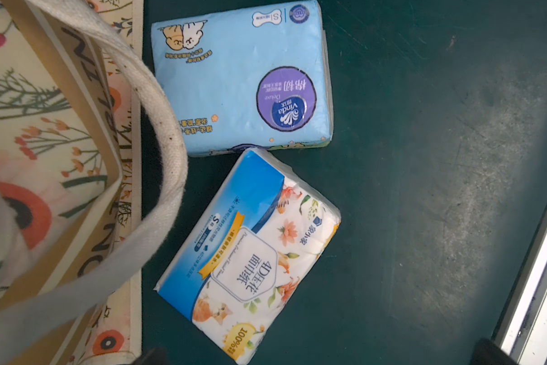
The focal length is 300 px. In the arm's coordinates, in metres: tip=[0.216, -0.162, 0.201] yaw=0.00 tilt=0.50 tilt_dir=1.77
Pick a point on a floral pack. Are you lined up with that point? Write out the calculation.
Floral pack: pixel (263, 232)
Where the gripper would land: (340, 230)
Offset right in the image: about -0.052 m
Offset up in the image: about 0.011 m
Image right, in the arm's axes = (cos(yaw), sin(yaw)) = (cos(0.00), sin(0.00)) = (1.000, 0.000)
Image up, in the arm's axes = (-sin(yaw), cos(yaw)) = (0.000, 1.000)
Move = offset right * image right + offset up * image up = -0.052 * (1.000, 0.000) + 0.011 * (0.000, 1.000) = (-0.052, 0.011) m
New position = tip + move = (0.216, -0.162) + (-0.052, 0.011) = (0.164, -0.151) m
Distance to move = sqrt((-0.052)^2 + 0.011^2) = 0.053 m
Lined up (within 0.02 m)? 0.053 >= 0.02, so no
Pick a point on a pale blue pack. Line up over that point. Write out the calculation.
Pale blue pack: pixel (242, 64)
Where the gripper would land: (340, 230)
Offset right in the image: about -0.072 m
Offset up in the image: about 0.128 m
Image right, in the arm's axes = (cos(yaw), sin(yaw)) = (cos(0.00), sin(0.00)) = (1.000, 0.000)
Image up, in the arm's axes = (-sin(yaw), cos(yaw)) = (0.000, 1.000)
Move = offset right * image right + offset up * image up = -0.072 * (1.000, 0.000) + 0.128 * (0.000, 1.000) = (-0.072, 0.128) m
New position = tip + move = (0.216, -0.162) + (-0.072, 0.128) = (0.144, -0.034) m
Distance to move = sqrt((-0.072)^2 + 0.128^2) = 0.147 m
Lined up before the move (within 0.02 m)? 0.147 >= 0.02, so no
